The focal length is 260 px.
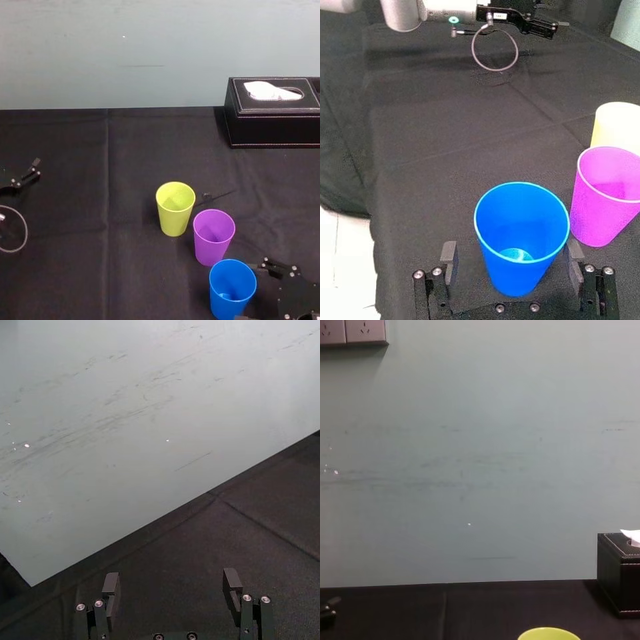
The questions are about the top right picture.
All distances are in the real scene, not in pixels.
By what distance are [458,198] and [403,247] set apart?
7.5 centimetres

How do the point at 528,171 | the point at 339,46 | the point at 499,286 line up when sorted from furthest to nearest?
1. the point at 339,46
2. the point at 528,171
3. the point at 499,286

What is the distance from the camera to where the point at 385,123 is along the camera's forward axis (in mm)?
397

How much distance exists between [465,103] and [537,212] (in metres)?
0.272

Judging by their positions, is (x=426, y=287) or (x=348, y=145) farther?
(x=348, y=145)

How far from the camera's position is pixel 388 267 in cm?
23.8

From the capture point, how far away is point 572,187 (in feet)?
0.980

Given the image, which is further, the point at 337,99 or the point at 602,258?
the point at 337,99

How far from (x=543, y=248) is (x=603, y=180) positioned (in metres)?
0.091

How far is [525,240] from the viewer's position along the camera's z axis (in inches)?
9.12

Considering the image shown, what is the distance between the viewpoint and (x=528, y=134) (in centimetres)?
37.3

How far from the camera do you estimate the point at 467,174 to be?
1.044ft

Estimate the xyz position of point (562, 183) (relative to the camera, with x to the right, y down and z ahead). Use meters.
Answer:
(0.097, 0.028, 0.303)

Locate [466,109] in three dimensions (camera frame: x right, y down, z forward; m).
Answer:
(-0.021, -0.081, 0.423)

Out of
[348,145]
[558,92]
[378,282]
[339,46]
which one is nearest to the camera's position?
[378,282]

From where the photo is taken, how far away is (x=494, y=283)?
0.212 meters

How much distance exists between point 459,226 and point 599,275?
0.151m

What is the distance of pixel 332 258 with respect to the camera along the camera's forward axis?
3.265ft

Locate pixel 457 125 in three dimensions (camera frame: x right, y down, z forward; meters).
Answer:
(-0.033, -0.050, 0.390)

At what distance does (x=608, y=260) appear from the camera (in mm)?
234

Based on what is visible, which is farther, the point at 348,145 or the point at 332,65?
the point at 348,145

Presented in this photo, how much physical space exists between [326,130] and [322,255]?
0.473 m

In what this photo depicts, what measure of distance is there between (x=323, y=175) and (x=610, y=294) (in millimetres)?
1135
